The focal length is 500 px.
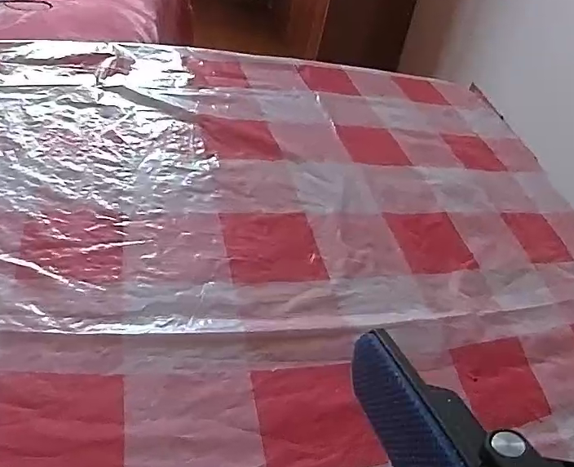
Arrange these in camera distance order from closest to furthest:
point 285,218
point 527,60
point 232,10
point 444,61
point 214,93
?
1. point 285,218
2. point 214,93
3. point 527,60
4. point 444,61
5. point 232,10

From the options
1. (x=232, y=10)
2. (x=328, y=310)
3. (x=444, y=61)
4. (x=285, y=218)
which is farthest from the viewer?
(x=232, y=10)

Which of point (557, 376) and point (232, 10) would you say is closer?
point (557, 376)

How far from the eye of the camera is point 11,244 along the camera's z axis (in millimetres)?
241

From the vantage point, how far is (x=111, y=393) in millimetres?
198

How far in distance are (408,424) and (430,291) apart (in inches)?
8.33

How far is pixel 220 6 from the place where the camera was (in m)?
2.337

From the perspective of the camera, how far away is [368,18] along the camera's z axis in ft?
5.198

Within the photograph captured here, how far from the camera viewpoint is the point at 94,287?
238mm

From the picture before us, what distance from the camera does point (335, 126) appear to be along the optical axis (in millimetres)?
417

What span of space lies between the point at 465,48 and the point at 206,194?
1.248m

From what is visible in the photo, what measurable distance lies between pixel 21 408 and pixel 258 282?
13.7 cm

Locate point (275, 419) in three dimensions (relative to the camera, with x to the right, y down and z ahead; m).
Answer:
(-0.002, 0.081, 0.211)

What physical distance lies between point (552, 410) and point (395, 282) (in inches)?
4.98

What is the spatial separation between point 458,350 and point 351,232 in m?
0.102

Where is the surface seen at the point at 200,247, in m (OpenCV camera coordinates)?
(-0.048, 0.008, 0.277)

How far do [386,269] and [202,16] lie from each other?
2204 mm

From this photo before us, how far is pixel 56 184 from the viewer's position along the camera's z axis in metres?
0.286

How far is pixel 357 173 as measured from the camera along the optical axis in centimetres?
37.0

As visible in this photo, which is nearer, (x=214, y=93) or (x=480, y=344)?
(x=480, y=344)

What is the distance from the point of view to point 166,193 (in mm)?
305

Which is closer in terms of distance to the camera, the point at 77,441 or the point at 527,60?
the point at 77,441

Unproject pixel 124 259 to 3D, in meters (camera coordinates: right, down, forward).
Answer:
(-0.086, 0.014, 0.256)
